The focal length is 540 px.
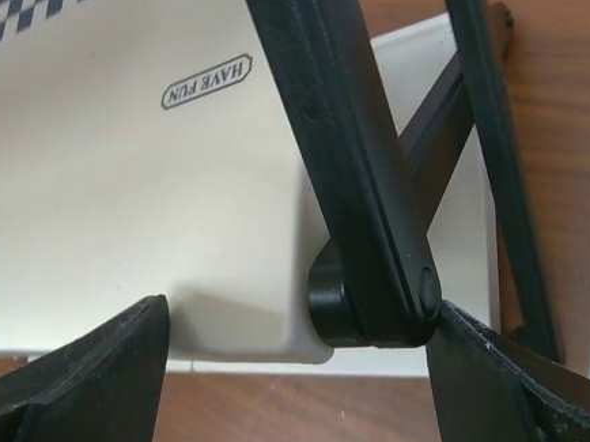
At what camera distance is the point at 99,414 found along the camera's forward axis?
96mm

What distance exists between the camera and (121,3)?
0.209 metres

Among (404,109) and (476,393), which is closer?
(476,393)

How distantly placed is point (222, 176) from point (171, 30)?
6.5 centimetres

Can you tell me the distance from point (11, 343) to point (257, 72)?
128 mm

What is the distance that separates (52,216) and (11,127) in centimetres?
6.3

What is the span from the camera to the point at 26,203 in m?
0.212

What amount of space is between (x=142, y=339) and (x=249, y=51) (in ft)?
0.290

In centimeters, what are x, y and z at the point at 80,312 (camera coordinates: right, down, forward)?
(-6.9, 2.9, 17.1)

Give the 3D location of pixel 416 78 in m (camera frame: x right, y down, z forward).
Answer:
(0.083, -0.097, 0.369)

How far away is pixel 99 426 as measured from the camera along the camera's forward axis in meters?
0.096

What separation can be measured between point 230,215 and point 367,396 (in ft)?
0.819

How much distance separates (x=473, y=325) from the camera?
11.7 cm

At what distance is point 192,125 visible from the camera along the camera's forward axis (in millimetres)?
167

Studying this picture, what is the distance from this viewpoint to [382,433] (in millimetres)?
343

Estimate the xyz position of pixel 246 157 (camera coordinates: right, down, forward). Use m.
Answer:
(-0.013, -0.018, 0.149)

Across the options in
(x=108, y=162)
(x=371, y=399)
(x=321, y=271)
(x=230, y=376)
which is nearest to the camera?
(x=321, y=271)

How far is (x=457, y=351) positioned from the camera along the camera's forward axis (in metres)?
0.118

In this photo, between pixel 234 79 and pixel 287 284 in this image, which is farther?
pixel 234 79

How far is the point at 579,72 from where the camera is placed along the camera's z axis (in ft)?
1.102

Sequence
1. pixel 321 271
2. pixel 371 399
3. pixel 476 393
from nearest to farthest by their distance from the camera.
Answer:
pixel 476 393 < pixel 321 271 < pixel 371 399

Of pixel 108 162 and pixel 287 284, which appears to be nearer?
pixel 287 284

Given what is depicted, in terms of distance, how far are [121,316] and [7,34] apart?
0.662 ft
